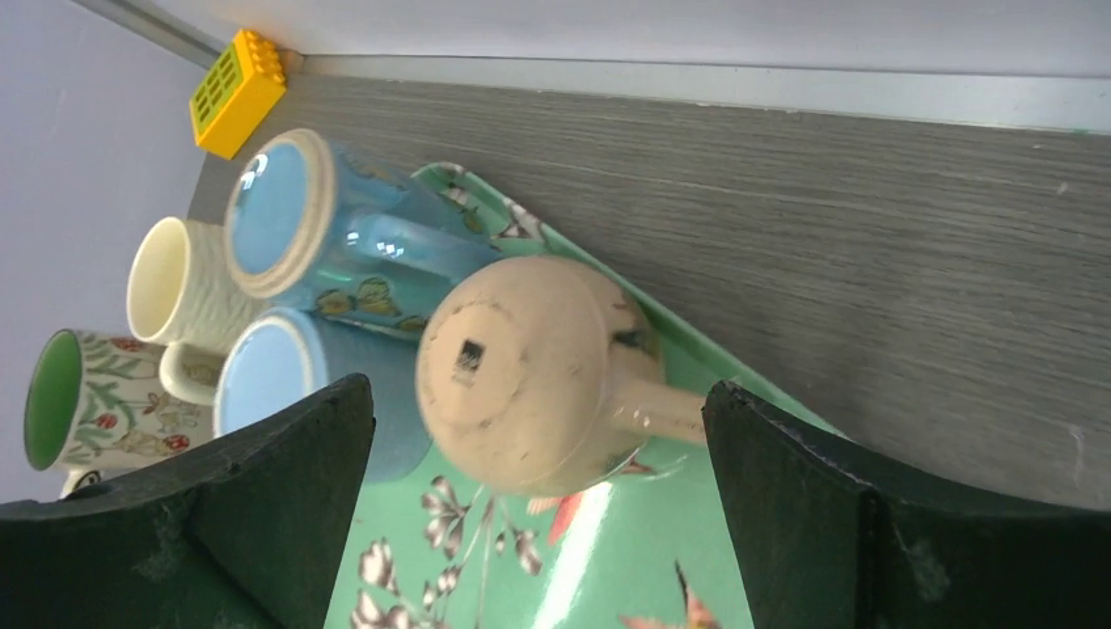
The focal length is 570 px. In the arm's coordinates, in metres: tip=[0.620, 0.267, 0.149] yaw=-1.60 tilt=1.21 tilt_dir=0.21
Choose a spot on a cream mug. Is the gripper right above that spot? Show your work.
Cream mug: pixel (545, 399)
Spot straight below the gripper: (634, 412)
Gap right in the picture ~ -0.024 m
Gap up in the picture ~ 0.004 m
Picture right, in the arm's axes = (cos(yaw), sin(yaw)) = (cos(-1.60), sin(-1.60)) = (-0.029, -1.000)
Picture up, in the arm's axes = (-sin(yaw), cos(yaw)) = (1.000, -0.029)
Move = gap right * picture right + gap up * picture up = -0.024 * (-0.029, -1.000) + 0.004 * (1.000, -0.029) = (0.005, 0.024) m
Goal = tip + move = (0.620, 0.267) + (0.005, 0.024) = (0.625, 0.291) m
Distance to move = sqrt(0.005**2 + 0.024**2) = 0.025 m
Lined up (within 0.02 m)? 0.025 >= 0.02, so no
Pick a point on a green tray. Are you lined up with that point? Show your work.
Green tray: pixel (468, 557)
Spot straight below the gripper: (634, 412)
Gap right in the picture ~ -0.131 m
Gap up in the picture ~ -0.064 m
Picture right, in the arm's axes = (cos(yaw), sin(yaw)) = (cos(-1.60), sin(-1.60)) = (-0.029, -1.000)
Picture up, in the arm's axes = (-sin(yaw), cos(yaw)) = (1.000, -0.029)
Move = gap right * picture right + gap up * picture up = -0.131 * (-0.029, -1.000) + (-0.064) * (1.000, -0.029) = (-0.060, 0.133) m
Goal = tip + move = (0.620, 0.267) + (-0.060, 0.133) = (0.560, 0.400) m
Distance to move = sqrt((-0.060)**2 + 0.133**2) = 0.146 m
Lined up (within 0.02 m)? 0.146 >= 0.02, so no
